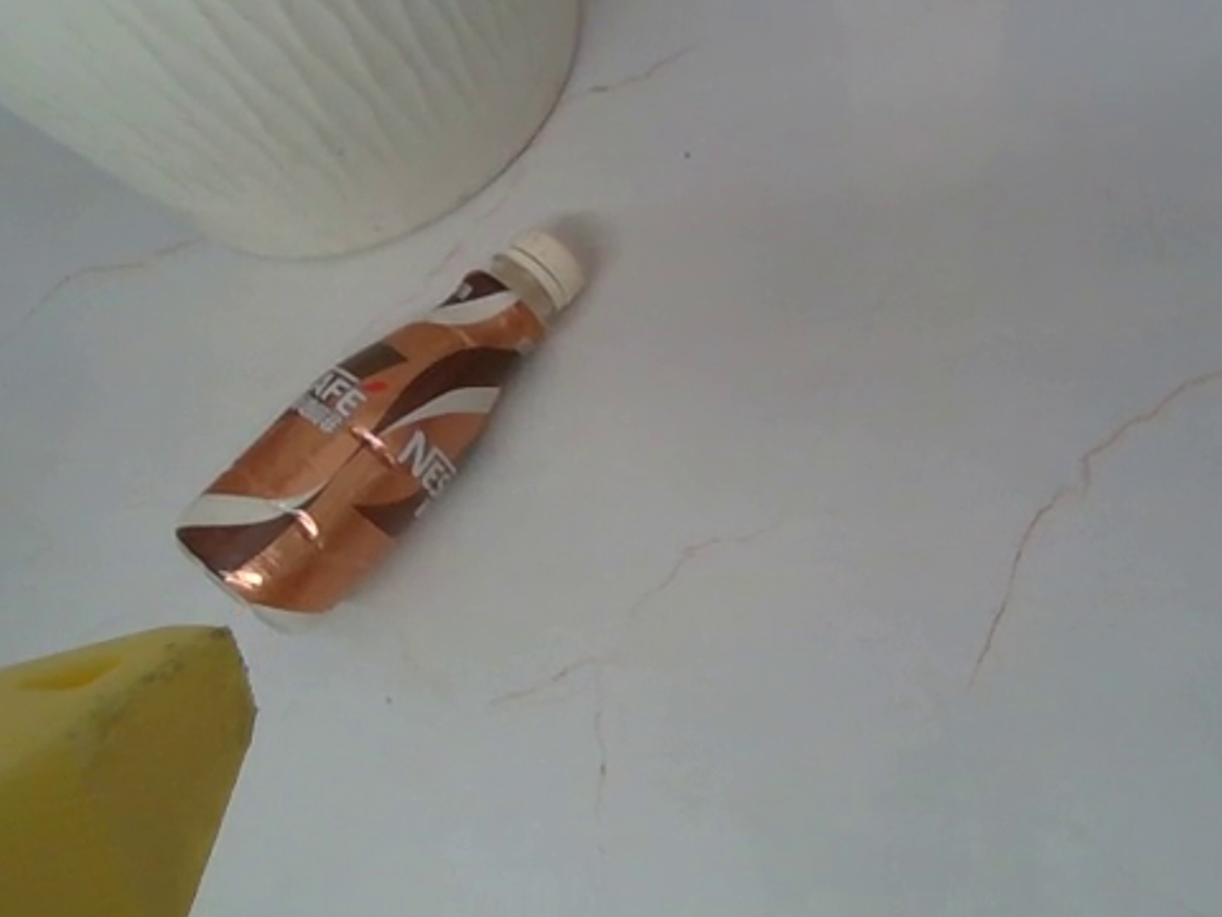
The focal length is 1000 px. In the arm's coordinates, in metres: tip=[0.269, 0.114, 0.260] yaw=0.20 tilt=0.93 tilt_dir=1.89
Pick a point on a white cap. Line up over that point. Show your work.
White cap: at (535, 250)
Going straight down, the gripper lands at: (861, 773)
Error right in the image ≈ -0.111 m
Error up in the image ≈ 0.179 m
Image right, in the arm's axes = (cos(yaw), sin(yaw)) = (cos(0.20), sin(0.20)) = (0.980, 0.199)
Image up, in the arm's axes = (-sin(yaw), cos(yaw)) = (-0.199, 0.980)
Move = error right * image right + error up * image up = -0.111 * (0.980, 0.199) + 0.179 * (-0.199, 0.980) = (-0.144, 0.153) m
Target = tip + move = (0.269, 0.114) + (-0.144, 0.153) = (0.125, 0.267) m
Length of the move = sqrt((-0.144)^2 + 0.153^2) = 0.210 m
Lined up before moving (within 0.02 m)? 0.210 >= 0.02, so no
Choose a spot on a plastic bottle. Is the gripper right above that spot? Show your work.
Plastic bottle: at (319, 497)
Going straight down, the gripper lands at: (861, 773)
Error right in the image ≈ -0.168 m
Error up in the image ≈ 0.079 m
Image right, in the arm's axes = (cos(yaw), sin(yaw)) = (cos(0.20), sin(0.20)) = (0.980, 0.199)
Image up, in the arm's axes = (-sin(yaw), cos(yaw)) = (-0.199, 0.980)
Move = error right * image right + error up * image up = -0.168 * (0.980, 0.199) + 0.079 * (-0.199, 0.980) = (-0.180, 0.044) m
Target = tip + move = (0.269, 0.114) + (-0.180, 0.044) = (0.089, 0.158) m
Length of the move = sqrt((-0.180)^2 + 0.044^2) = 0.185 m
Lined up (within 0.02 m)? 0.185 >= 0.02, so no
